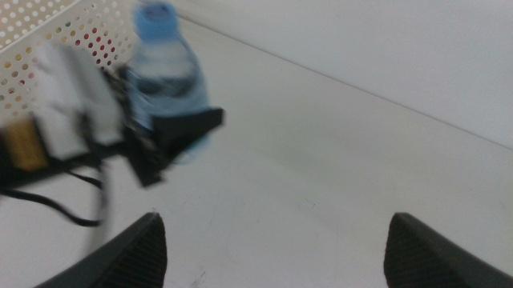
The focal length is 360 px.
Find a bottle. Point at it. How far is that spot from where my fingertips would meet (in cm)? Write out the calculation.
Where the fingertips would meet: at (273, 243), depth ~ 11.9 cm
Bottle: at (166, 80), depth ~ 28.8 cm
Forward = object depth - fingertip depth = 28.8 - 11.9 = 16.9 cm
Right of the fingertips ~ -7.5 cm
Down from the fingertips ~ -8.4 cm
Straight-line distance = sqrt(forward**2 + right**2 + down**2) = sqrt(16.9**2 + (-7.5)**2 + (-8.4)**2) = 20.3 cm
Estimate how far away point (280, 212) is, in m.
0.445
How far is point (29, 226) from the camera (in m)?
0.441
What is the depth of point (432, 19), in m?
0.423
